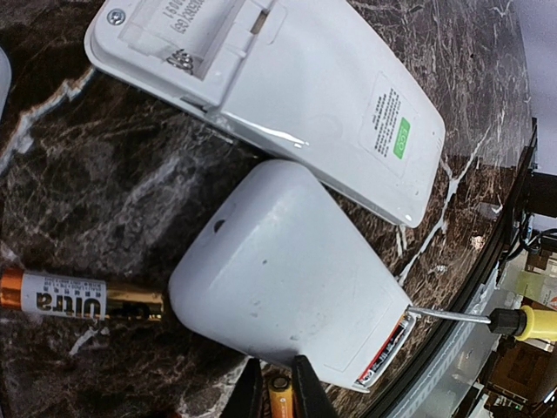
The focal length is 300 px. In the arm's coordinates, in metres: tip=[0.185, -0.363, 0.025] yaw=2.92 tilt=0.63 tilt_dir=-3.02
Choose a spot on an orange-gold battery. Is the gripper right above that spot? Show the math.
Orange-gold battery: pixel (281, 396)
Going straight down, the gripper lands at: (278, 368)
Offset right in the image ≈ 0.005 m
Offset up in the image ≈ -0.023 m
Image right, in the arm's axes = (cos(yaw), sin(yaw)) = (cos(2.92), sin(2.92)) = (-0.976, 0.220)
Image up, in the arm's axes = (-sin(yaw), cos(yaw)) = (-0.220, -0.976)
Move = offset right × image right + offset up × image up = 0.005 × (-0.976, 0.220) + (-0.023) × (-0.220, -0.976) = (0.000, 0.024) m
Target = tip + move = (0.185, -0.363) + (0.000, 0.024) = (0.185, -0.339) m
Length of the move = √(0.000² + 0.024²) = 0.024 m
Lined up (within 0.02 m)? 0.024 ≥ 0.02, so no
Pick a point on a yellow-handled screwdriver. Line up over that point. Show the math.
Yellow-handled screwdriver: pixel (506, 324)
Going straight down, the gripper lands at: (278, 368)
Offset right in the image ≈ 0.103 m
Offset up in the image ≈ -0.008 m, ignoring height (the point only appears above the landing spot because of the viewpoint)
Image right, in the arm's axes = (cos(yaw), sin(yaw)) = (cos(2.92), sin(2.92)) = (-0.976, 0.220)
Image up, in the arm's axes = (-sin(yaw), cos(yaw)) = (-0.220, -0.976)
Move = offset right × image right + offset up × image up = 0.103 × (-0.976, 0.220) + (-0.008) × (-0.220, -0.976) = (-0.099, 0.030) m
Target = tip + move = (0.185, -0.363) + (-0.099, 0.030) = (0.086, -0.333) m
Length of the move = √((-0.099)² + 0.030²) = 0.103 m
Lined up before moving (within 0.02 m)? 0.103 ≥ 0.02, so no
